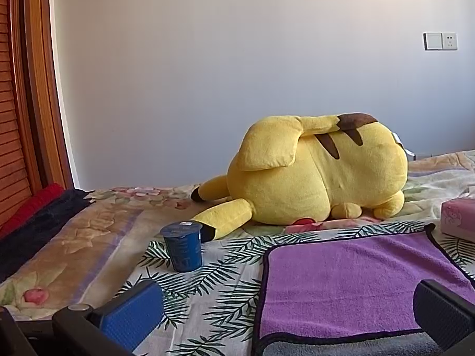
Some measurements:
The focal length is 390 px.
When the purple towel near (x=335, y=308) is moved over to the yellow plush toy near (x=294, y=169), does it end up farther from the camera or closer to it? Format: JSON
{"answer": "farther"}
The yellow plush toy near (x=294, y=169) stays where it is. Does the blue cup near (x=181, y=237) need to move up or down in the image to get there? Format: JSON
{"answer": "up"}
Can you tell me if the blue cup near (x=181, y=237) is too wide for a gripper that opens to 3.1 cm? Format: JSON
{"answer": true}
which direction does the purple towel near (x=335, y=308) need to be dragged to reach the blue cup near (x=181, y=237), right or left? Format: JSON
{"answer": "left"}
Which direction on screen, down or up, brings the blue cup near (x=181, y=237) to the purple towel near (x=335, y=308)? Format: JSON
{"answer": "down"}
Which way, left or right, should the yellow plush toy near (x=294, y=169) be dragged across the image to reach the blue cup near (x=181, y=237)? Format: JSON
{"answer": "left"}
